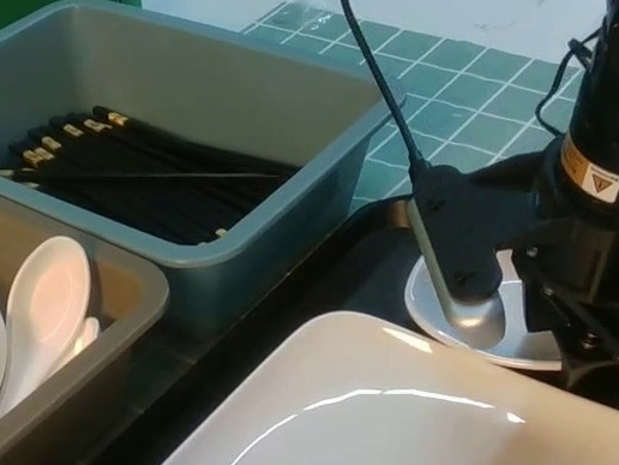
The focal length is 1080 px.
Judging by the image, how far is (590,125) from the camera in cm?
46.6

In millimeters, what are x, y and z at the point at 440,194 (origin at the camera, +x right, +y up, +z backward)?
(61, 18, -517)

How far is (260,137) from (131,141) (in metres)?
0.099

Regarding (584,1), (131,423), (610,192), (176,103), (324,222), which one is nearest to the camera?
(610,192)

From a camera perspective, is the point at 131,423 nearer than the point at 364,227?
Yes

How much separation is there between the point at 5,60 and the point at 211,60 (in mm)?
150

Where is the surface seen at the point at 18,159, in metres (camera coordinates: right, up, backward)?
(-0.214, 0.054, -0.790)

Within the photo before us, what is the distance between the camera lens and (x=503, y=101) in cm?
86.6

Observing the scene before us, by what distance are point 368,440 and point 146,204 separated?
0.251 meters

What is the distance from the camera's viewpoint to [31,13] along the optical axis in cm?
81.5

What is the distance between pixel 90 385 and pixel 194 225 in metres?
0.207

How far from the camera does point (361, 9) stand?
1.011 m

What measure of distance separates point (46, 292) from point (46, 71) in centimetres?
29.7

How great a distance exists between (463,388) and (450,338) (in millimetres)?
30

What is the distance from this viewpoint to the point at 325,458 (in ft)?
1.802

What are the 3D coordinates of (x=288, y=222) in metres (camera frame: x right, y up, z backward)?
(-0.012, 0.005, -0.625)

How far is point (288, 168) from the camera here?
754 millimetres

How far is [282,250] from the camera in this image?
0.643 meters

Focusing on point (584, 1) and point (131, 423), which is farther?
point (584, 1)

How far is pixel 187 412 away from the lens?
0.584 metres

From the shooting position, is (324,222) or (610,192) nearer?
(610,192)

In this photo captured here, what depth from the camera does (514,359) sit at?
0.587 meters

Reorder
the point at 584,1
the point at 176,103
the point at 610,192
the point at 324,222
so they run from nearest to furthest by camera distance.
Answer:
the point at 610,192, the point at 324,222, the point at 176,103, the point at 584,1
